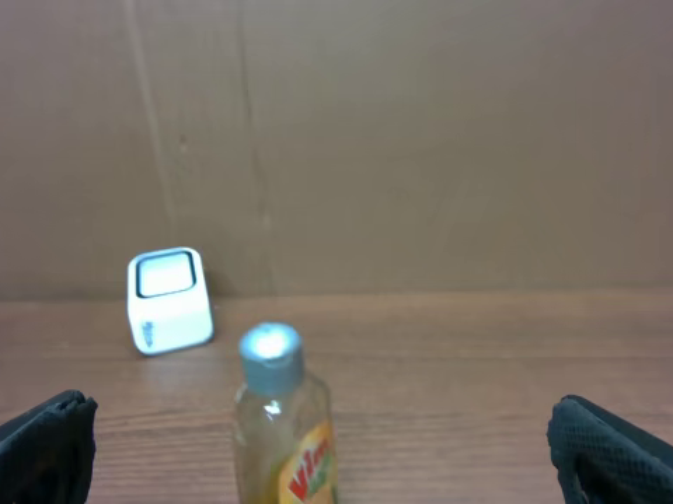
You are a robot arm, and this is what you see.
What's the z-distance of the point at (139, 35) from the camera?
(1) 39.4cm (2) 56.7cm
2
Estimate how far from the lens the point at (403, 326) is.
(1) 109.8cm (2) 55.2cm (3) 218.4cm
2
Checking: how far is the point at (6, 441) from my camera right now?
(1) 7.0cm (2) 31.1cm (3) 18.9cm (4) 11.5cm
1
